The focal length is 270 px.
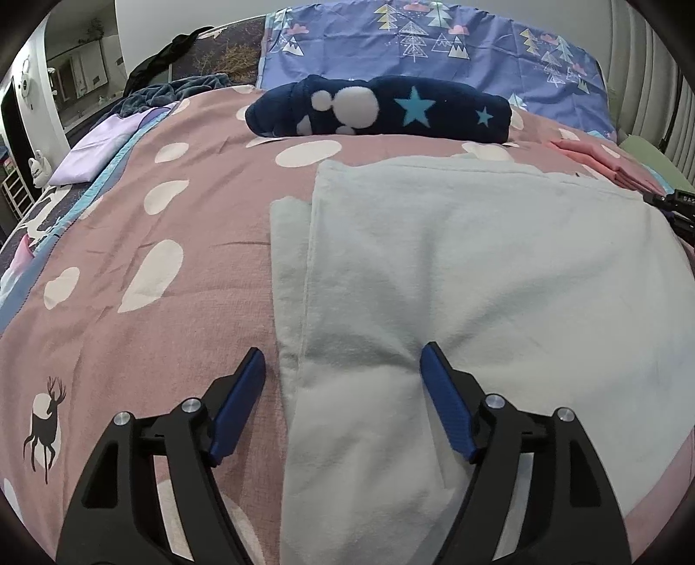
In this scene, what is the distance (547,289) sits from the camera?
125 millimetres

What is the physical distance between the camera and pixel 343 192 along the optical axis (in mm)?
183

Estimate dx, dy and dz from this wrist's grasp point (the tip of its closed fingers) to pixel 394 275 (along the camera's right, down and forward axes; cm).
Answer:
(2.6, -3.8, 0.6)

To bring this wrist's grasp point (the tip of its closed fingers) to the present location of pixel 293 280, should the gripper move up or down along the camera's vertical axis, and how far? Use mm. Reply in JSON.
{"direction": "up", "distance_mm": 36}

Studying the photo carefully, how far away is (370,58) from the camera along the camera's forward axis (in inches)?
27.03

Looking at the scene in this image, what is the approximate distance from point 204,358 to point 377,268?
0.328ft

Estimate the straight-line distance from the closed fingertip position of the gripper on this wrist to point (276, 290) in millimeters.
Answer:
45

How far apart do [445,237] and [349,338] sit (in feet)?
0.28

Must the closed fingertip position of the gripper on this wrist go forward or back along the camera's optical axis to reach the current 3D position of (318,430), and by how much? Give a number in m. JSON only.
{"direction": "back", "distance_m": 0.038}

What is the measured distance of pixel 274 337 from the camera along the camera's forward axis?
11.9 cm

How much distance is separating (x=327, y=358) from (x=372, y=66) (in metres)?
0.97

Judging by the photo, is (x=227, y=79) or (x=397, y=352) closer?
(x=397, y=352)

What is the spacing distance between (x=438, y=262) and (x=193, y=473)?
14.2cm

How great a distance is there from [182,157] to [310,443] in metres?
0.46

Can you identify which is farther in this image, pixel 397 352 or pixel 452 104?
pixel 452 104

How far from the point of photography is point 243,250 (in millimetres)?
164

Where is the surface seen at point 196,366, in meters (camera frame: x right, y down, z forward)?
(-0.073, 0.042, 0.115)

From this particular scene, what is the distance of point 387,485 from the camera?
3.04 inches

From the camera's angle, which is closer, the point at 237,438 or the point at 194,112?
the point at 237,438

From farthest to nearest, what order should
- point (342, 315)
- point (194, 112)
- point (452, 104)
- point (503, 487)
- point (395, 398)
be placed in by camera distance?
1. point (194, 112)
2. point (452, 104)
3. point (342, 315)
4. point (395, 398)
5. point (503, 487)

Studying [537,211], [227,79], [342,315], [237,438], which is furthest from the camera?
[227,79]

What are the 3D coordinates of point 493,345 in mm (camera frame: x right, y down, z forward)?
(69, 29, 108)

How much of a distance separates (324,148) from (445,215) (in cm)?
15.9

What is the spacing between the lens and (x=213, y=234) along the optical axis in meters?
0.18

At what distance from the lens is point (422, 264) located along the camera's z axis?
0.460ft

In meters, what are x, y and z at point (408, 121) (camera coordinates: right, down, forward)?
(0.085, -0.212, 0.303)

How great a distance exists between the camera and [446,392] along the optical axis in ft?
0.27
